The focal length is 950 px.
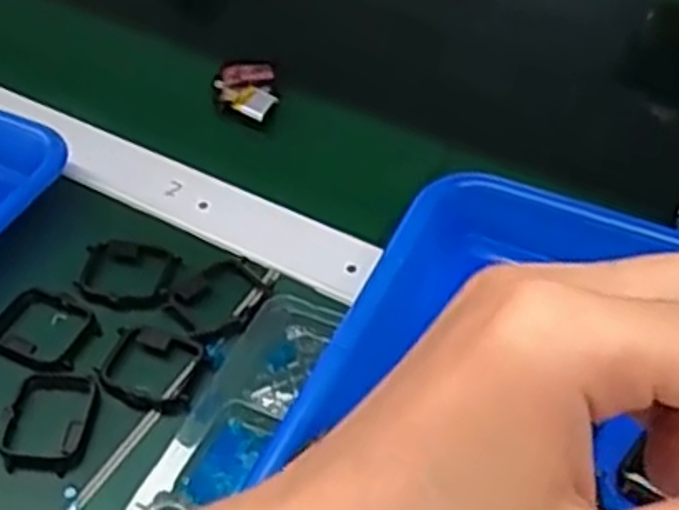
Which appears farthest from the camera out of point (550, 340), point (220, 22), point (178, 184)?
point (220, 22)

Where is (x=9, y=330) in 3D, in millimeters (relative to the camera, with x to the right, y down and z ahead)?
(-157, 36, 446)

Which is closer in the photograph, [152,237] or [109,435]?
[109,435]

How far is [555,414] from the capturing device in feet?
0.538

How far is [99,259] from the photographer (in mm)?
467

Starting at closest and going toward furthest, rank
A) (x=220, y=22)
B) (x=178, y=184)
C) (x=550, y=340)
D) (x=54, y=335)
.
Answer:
(x=550, y=340), (x=54, y=335), (x=178, y=184), (x=220, y=22)

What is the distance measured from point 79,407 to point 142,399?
0.031 meters

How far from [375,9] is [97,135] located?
68.6 cm

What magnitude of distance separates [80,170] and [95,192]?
14mm

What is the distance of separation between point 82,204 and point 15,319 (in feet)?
0.239

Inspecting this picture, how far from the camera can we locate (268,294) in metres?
0.444

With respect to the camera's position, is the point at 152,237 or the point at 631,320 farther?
the point at 152,237

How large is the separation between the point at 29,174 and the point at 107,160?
0.134 feet

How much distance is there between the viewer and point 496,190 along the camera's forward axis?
445 millimetres

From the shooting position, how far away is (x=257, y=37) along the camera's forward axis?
4.730 ft

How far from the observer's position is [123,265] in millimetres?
469

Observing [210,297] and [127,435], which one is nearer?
[127,435]

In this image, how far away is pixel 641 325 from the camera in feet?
0.542

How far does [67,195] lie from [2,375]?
0.101m

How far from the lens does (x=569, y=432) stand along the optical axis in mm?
166

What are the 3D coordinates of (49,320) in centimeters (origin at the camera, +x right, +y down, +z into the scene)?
(-14.0, 3.2, 45.5)

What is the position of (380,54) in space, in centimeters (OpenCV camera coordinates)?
(4.8, -23.9, 113.8)

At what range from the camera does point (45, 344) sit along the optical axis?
0.450 meters
